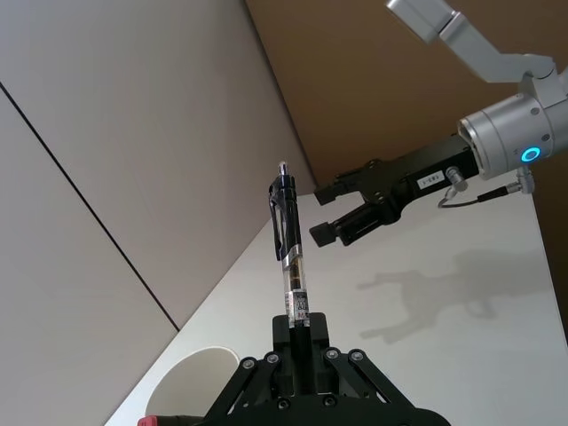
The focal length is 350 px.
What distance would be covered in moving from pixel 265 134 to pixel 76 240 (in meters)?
0.490

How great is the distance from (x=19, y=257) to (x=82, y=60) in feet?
0.908

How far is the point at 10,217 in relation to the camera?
1.279 feet

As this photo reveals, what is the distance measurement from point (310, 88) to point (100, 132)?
49.0cm

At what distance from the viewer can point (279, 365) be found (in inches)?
5.68

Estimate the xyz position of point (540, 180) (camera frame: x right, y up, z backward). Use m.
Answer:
(0.506, 0.055, -0.689)

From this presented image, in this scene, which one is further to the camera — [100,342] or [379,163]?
[100,342]

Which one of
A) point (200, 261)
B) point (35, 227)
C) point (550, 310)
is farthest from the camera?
point (200, 261)

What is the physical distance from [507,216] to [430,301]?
0.190 metres

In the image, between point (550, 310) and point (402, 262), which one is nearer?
point (550, 310)

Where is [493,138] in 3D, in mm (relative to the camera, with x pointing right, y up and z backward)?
(164, 55, -273)

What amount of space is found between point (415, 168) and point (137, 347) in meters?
0.441

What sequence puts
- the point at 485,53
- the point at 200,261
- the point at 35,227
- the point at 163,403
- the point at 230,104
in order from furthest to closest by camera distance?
1. the point at 230,104
2. the point at 200,261
3. the point at 35,227
4. the point at 163,403
5. the point at 485,53

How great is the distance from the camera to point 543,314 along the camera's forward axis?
33.8cm

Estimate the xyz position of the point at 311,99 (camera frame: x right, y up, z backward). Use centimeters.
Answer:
(6.3, 25.8, -83.3)

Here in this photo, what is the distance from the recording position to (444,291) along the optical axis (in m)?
0.415

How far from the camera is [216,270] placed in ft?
2.098

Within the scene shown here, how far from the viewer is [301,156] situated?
0.950 meters

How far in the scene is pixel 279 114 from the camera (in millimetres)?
881

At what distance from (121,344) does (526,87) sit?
0.540 metres

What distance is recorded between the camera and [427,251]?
492mm

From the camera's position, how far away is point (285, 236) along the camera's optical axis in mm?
176

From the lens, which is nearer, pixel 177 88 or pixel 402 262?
pixel 402 262
